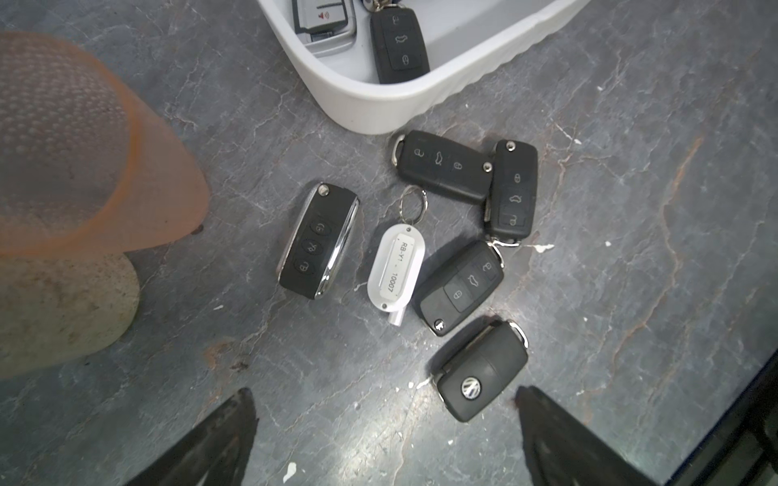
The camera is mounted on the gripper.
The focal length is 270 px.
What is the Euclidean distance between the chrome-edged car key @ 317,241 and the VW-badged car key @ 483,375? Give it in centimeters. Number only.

12.9

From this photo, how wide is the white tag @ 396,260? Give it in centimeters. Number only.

3.0

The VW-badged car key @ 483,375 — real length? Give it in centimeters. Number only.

6.9

